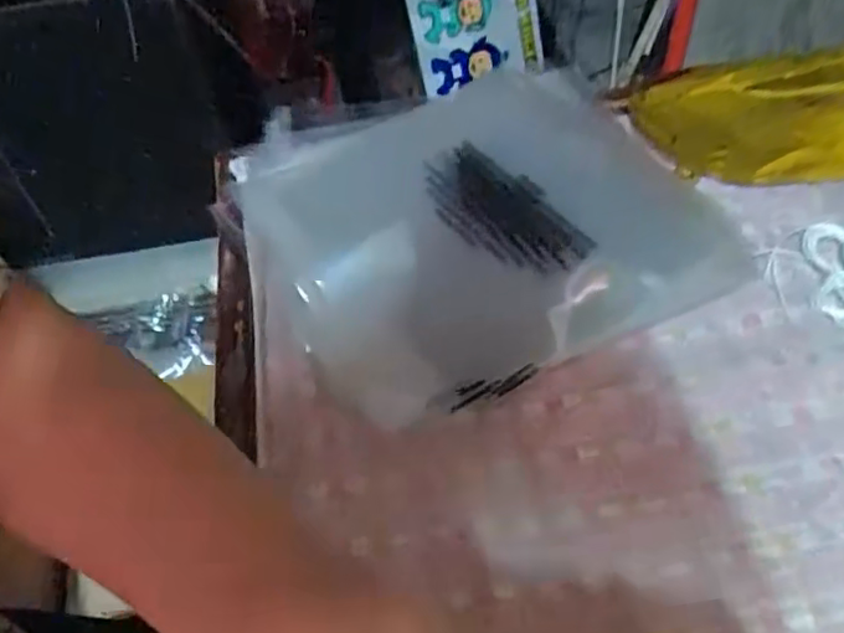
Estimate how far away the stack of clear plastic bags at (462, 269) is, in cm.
43.3
